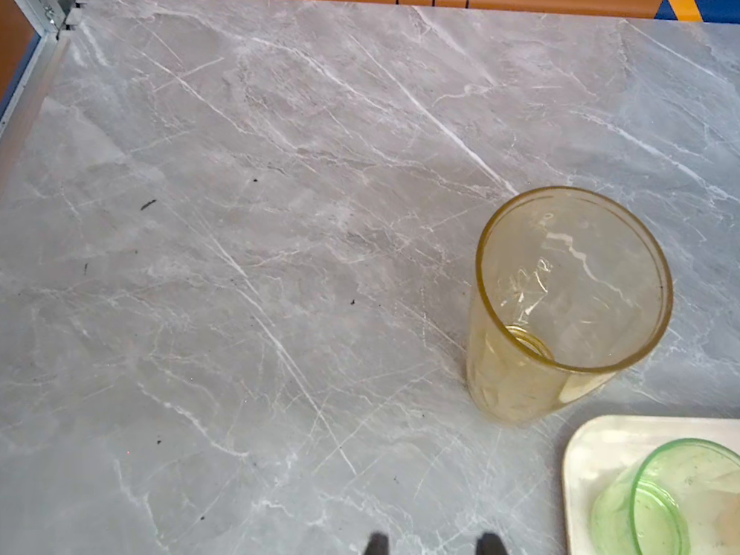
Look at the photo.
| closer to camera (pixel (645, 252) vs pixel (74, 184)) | pixel (645, 252) |
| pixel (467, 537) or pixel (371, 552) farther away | pixel (467, 537) |
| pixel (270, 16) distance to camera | 49.0 cm |
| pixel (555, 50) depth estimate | 45.7 cm |
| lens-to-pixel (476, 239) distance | 37.3 cm |
